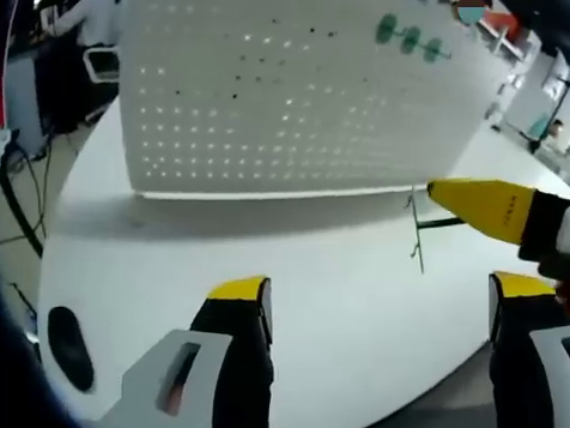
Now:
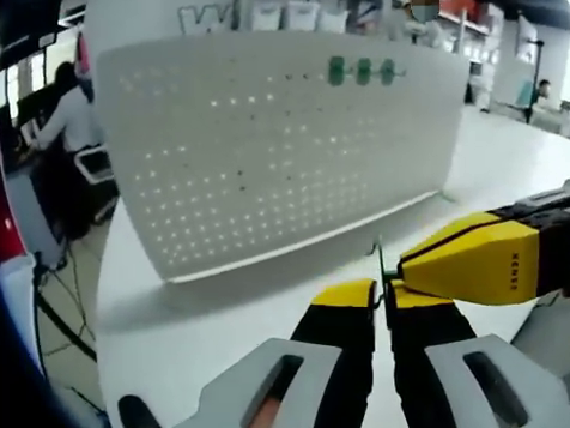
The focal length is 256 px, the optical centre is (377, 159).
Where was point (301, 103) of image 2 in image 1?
[340, 47]
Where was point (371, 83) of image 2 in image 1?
[413, 54]
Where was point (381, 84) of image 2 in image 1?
[422, 59]
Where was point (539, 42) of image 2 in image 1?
[568, 83]
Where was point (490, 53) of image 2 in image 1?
[516, 77]
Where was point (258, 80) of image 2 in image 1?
[306, 9]
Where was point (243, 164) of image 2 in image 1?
[260, 90]
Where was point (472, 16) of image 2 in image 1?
[511, 36]
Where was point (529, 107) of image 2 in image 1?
[538, 140]
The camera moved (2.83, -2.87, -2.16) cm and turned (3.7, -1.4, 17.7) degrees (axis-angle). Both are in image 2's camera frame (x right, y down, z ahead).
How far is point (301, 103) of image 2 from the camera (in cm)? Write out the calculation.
Same point in image 1: (340, 47)
Lens distortion: too large to triangulate
Depth by eye ≈ 35.0 cm
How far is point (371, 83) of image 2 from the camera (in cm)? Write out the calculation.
Same point in image 1: (413, 54)
Lens distortion: too large to triangulate
Depth by eye ≈ 41.6 cm
